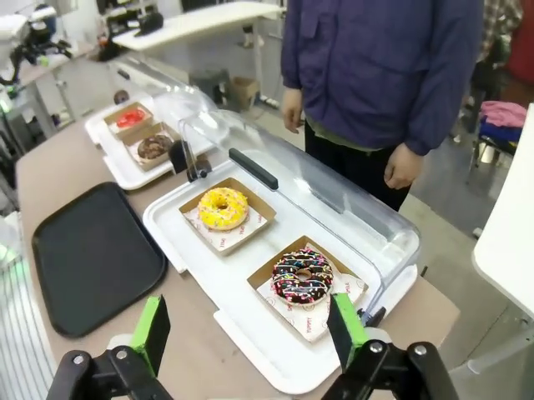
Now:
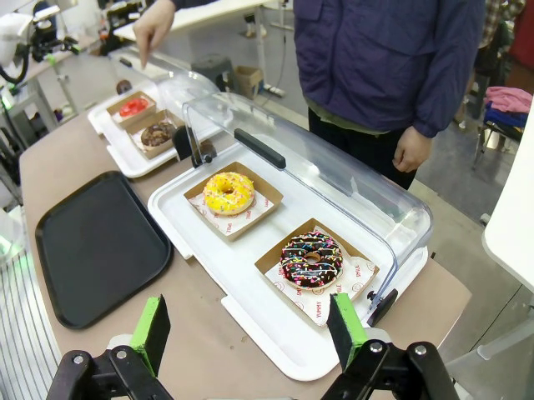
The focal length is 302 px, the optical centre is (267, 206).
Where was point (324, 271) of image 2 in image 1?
[314, 288]
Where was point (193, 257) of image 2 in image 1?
[186, 271]
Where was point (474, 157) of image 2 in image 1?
[468, 171]
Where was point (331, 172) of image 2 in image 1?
[323, 191]
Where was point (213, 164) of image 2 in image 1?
[208, 179]
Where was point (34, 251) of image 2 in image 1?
[30, 257]
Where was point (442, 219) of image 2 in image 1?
[434, 234]
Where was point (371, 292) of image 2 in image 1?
[360, 310]
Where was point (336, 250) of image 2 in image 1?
[327, 267]
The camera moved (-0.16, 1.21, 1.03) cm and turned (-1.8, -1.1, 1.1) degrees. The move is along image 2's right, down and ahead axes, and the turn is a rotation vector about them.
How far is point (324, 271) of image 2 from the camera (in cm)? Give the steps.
Match in image 1: (314, 288)
Lens distortion: small
With the camera's turn undone = (314, 288) rotated by (1.8, 1.1, -1.1) degrees = (321, 277)
Shift in y = 277 − 271 = 6 px, too small to triangulate
Depth ≈ 42.3 cm
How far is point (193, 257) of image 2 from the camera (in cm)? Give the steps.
Match in image 1: (186, 271)
Lens distortion: small
With the camera's turn undone = (186, 271) rotated by (1.8, 1.1, -1.1) degrees = (194, 262)
Shift in y = 262 − 257 = 5 px, too small to triangulate
Depth ≈ 50.3 cm
